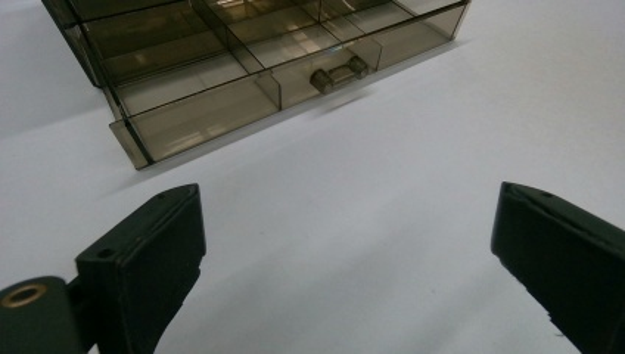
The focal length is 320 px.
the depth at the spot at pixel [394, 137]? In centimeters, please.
17.5 cm, roughly.
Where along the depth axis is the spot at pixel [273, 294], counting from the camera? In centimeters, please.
Approximately 12.2 cm.
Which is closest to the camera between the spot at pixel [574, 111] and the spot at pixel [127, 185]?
the spot at pixel [127, 185]
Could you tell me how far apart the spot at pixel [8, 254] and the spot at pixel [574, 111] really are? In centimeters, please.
29.8 cm
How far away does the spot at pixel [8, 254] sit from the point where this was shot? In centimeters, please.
Estimated at 12.7 cm.
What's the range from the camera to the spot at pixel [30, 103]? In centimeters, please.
I'd say 17.9 cm.
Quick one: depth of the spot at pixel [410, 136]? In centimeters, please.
17.6 cm.
